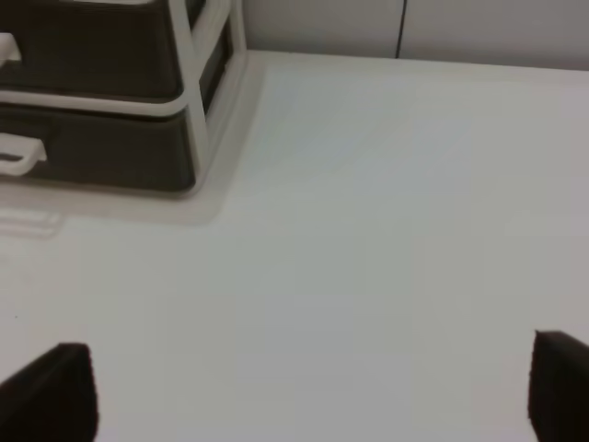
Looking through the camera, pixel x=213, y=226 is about 48.1 centimetres away.
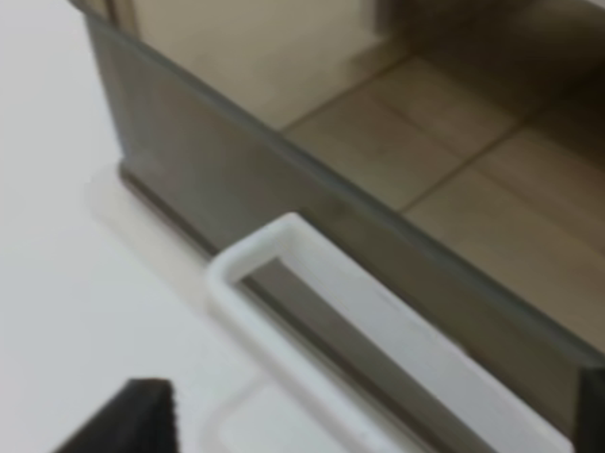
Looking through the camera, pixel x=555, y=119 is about 36.3 centimetres away.
